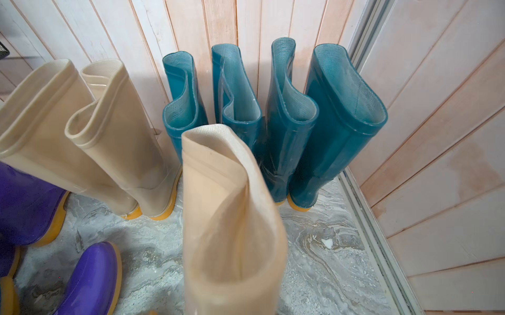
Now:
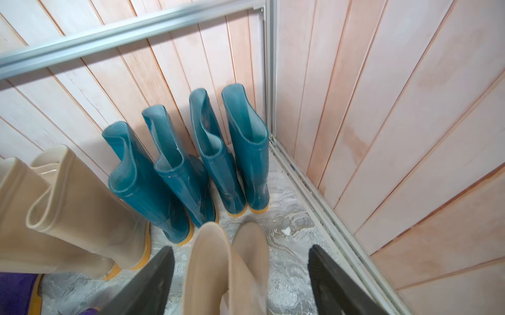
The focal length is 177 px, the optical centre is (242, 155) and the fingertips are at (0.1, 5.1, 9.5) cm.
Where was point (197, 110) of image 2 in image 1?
[284, 62]
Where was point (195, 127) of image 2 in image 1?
[278, 81]
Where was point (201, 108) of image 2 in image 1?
[287, 60]
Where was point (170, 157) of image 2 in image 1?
[240, 107]
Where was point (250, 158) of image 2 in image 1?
[341, 141]
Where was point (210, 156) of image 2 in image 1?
[298, 121]
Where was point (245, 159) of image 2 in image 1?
[327, 142]
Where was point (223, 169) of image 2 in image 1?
[298, 143]
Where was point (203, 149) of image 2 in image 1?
[289, 110]
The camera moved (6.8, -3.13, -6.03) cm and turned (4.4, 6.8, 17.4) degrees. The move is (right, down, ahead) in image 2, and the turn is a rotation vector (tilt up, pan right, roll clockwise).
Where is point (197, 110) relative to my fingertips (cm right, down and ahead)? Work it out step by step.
Same point in image 1: (284, 62)
Lens distortion: small
With the camera's turn undone = (284, 62) rotated by (-4.4, -6.8, -17.4) degrees = (235, 75)
Disparity in x = 235 - 197 = 38 px
Pixels from centre = 235 - 242 = -7 px
Depth = (focal length · move right - pixels from centre · move ahead) / disparity = (177 · 6.8 - (-7) · (-6.03)) / 38 = (1203.6 - 42.21) / 38 = 1161.39 / 38 = 30.6 cm
Right of the camera ≈ -7.7 cm
Down from the camera ≈ -7.2 cm
From the fingertips = (right, down, depth) - fingertips = (-7.7, -7.2, 30.6) - (0.1, 5.1, 9.5) = (-7.8, -12.3, 21.1) cm
Would the fingertips close on that exact spot? no
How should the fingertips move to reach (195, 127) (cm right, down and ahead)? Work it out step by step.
Same point in image 1: (278, 81)
Lens distortion: small
With the camera's turn undone = (278, 81) rotated by (-4.4, -6.8, -17.4) degrees = (235, 93)
Disparity in x = 235 - 195 = 40 px
Pixels from centre = 235 - 242 = -7 px
Depth = (focal length · move right - pixels from centre · move ahead) / disparity = (177 · 6.8 - (-7) · (-6.03)) / 40 = (1203.6 - 42.21) / 40 = 1161.39 / 40 = 29.0 cm
Right of the camera ≈ -7.8 cm
Down from the camera ≈ -4.3 cm
From the fingertips = (right, down, depth) - fingertips = (-7.8, -4.3, 29.0) - (0.1, 5.1, 9.5) = (-7.9, -9.4, 19.5) cm
Would the fingertips close on that exact spot? no
